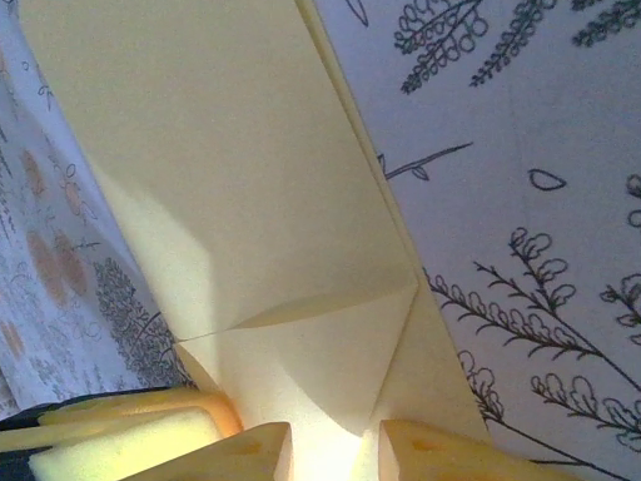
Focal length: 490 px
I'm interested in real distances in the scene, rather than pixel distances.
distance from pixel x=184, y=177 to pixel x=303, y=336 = 1.8 inches
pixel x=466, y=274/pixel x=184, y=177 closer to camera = pixel x=466, y=274
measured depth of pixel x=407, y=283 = 3.0 inches
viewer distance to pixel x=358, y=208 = 3.1 inches
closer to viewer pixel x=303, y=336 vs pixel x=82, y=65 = pixel x=303, y=336
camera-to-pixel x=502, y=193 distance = 2.4 inches
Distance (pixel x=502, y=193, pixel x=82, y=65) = 4.6 inches
